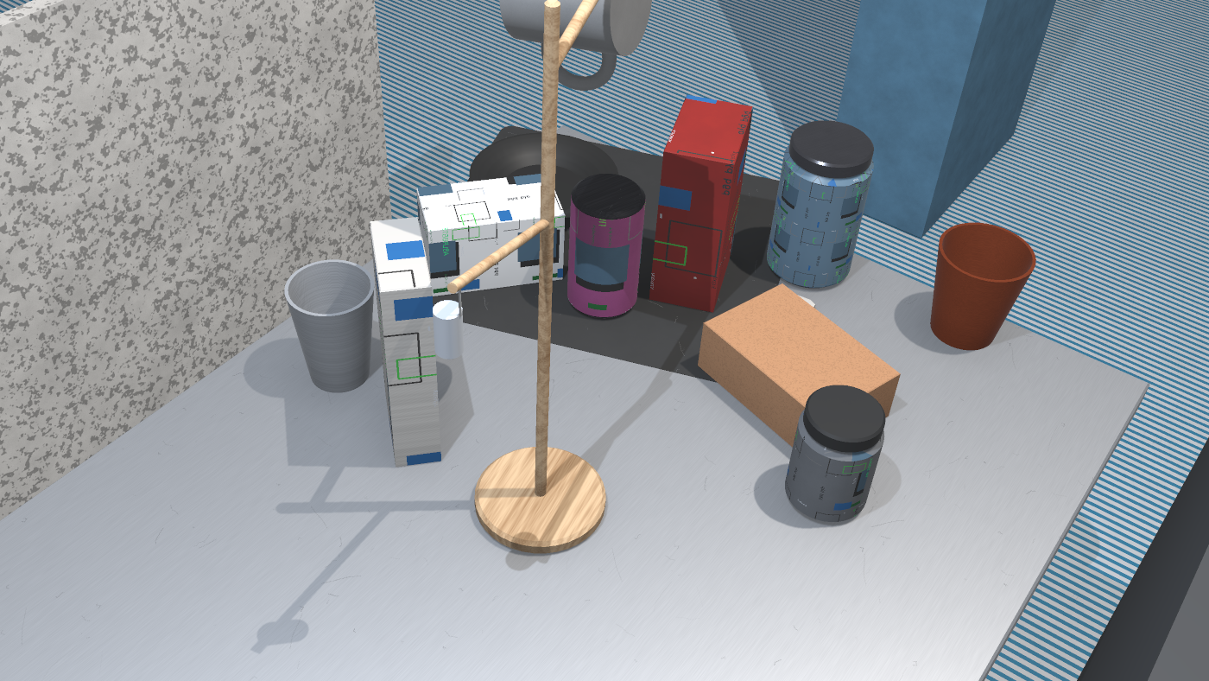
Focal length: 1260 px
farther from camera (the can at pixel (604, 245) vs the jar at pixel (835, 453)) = The can.
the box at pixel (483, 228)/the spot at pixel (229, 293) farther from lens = The spot at pixel (229, 293).
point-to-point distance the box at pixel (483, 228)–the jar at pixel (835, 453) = 0.391 m.
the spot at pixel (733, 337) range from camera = 1.082 m.
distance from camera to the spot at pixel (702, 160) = 1.078 m.
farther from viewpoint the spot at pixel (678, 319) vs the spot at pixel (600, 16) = The spot at pixel (678, 319).
